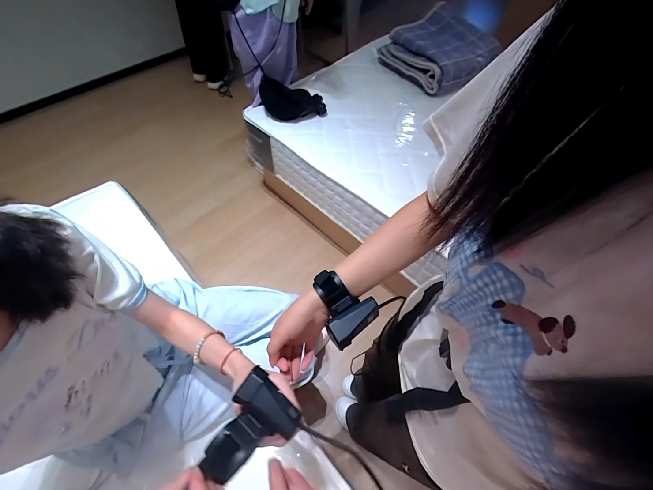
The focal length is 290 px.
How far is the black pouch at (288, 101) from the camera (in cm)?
119.4
